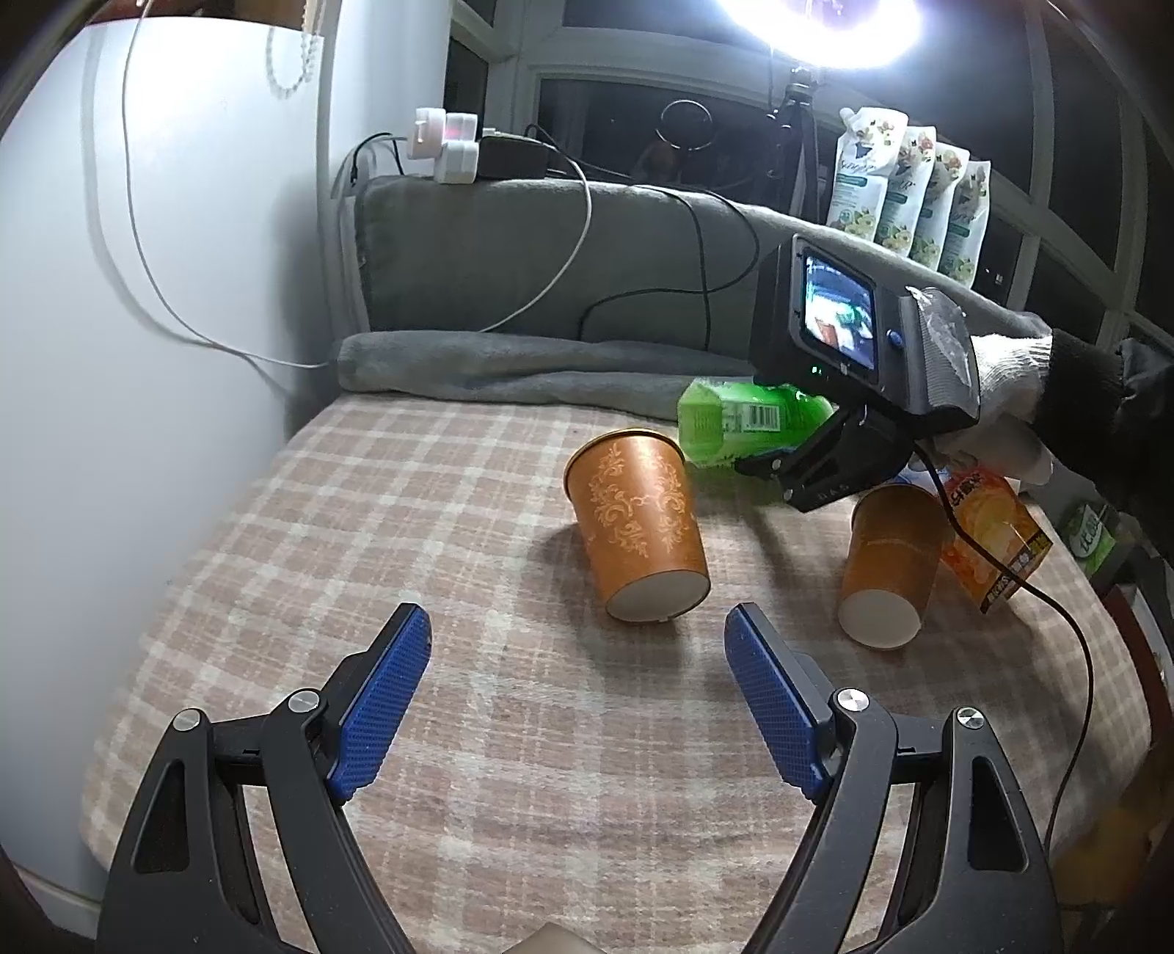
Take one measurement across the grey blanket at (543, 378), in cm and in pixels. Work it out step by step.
Actual span ≈ 5.8 cm
Opposite edges: (541, 403), (547, 338)
Apparent span = √((547 - 541)² + (403 - 338)²) = 65 px
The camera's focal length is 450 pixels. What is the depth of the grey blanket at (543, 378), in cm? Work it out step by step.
Depth = focal length · actual span / apparent span = 450 · 5.8 / 65 = 40.2 cm
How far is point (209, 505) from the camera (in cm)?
28.3
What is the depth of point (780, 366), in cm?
17.9
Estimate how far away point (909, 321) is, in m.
0.18
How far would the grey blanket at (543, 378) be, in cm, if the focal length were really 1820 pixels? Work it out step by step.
Depth = focal length · actual span / apparent span = 1820 · 5.8 / 65 = 162.4 cm
